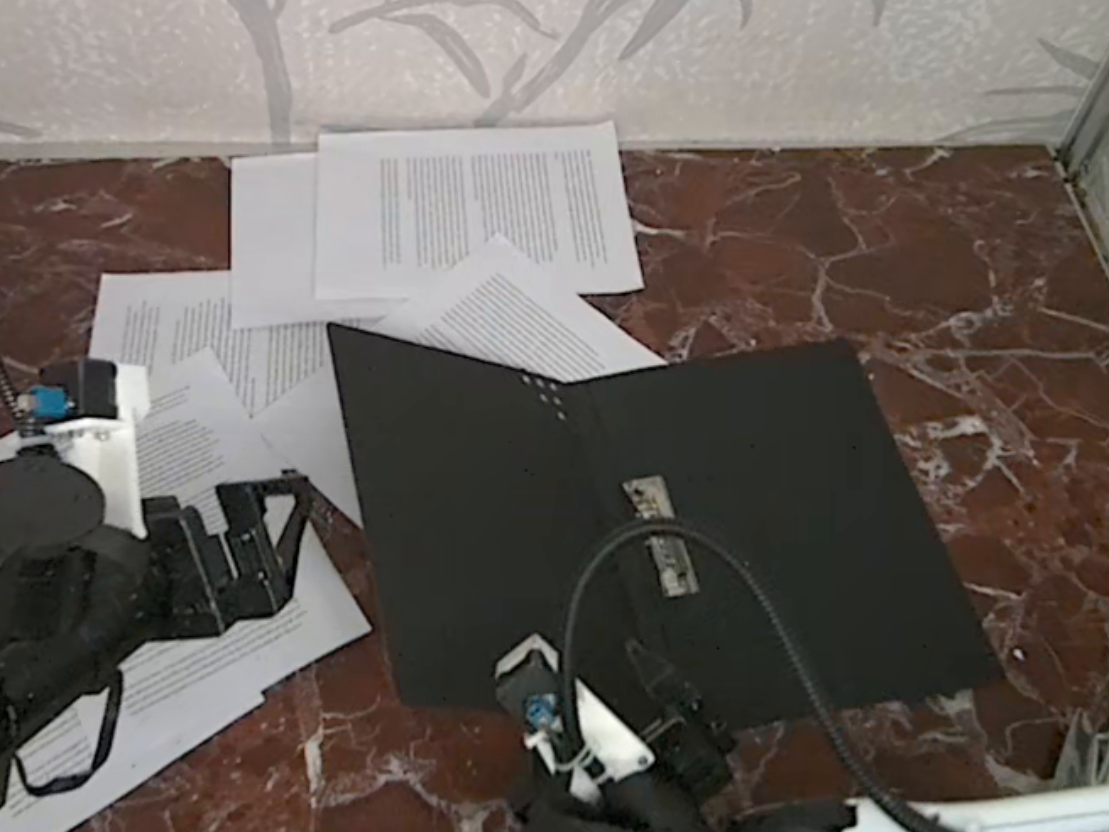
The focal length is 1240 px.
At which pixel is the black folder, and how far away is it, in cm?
(748, 516), 99.6 cm
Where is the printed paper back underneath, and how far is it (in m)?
(274, 203), 1.189 m
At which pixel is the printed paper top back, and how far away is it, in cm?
(399, 210), 119.1 cm
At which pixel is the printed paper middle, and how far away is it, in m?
(144, 323), 1.105 m
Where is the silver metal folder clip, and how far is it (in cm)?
(646, 492), 99.5 cm
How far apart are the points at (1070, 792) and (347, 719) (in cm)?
50.6
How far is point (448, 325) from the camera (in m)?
1.104
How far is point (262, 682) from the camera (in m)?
0.904
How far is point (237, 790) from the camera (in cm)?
85.5
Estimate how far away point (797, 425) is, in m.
1.054
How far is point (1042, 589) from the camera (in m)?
0.953
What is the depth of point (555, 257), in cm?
115.6
